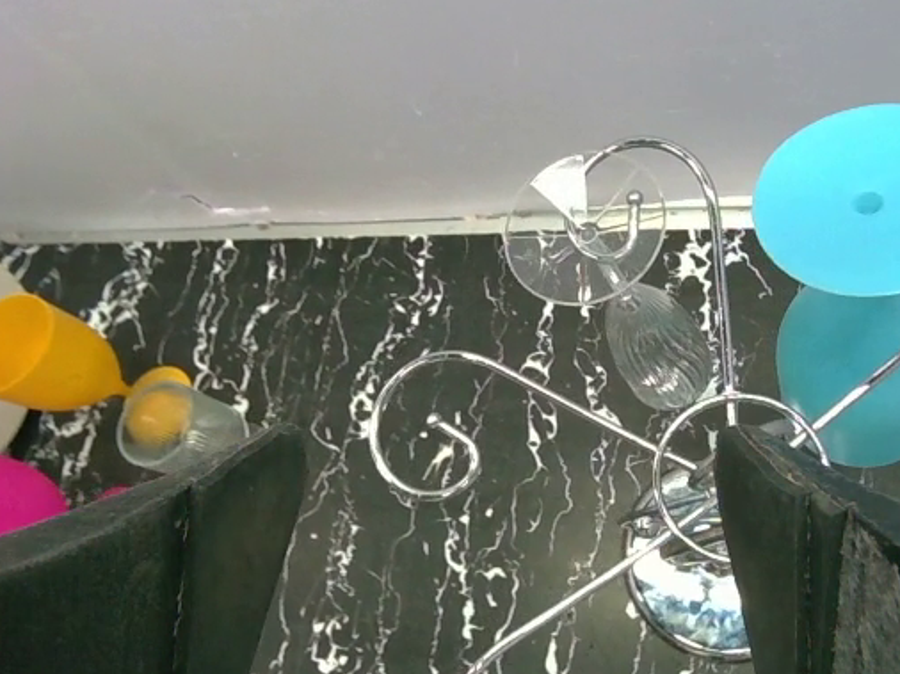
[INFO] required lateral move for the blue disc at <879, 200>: Right.
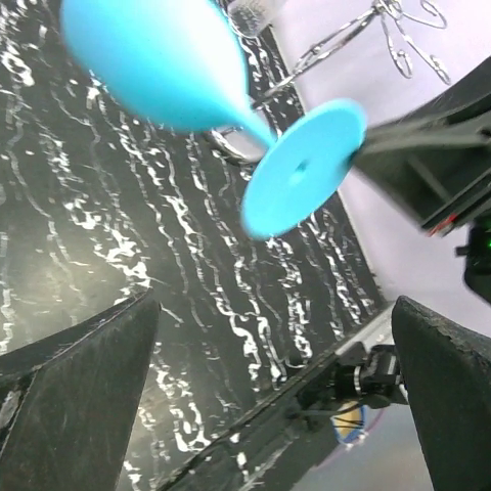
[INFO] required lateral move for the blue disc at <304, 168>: Right.
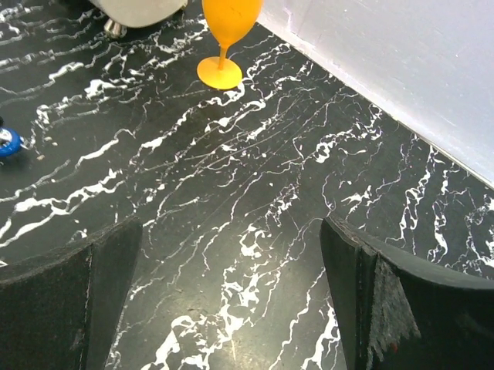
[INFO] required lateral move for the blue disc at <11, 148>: Left.
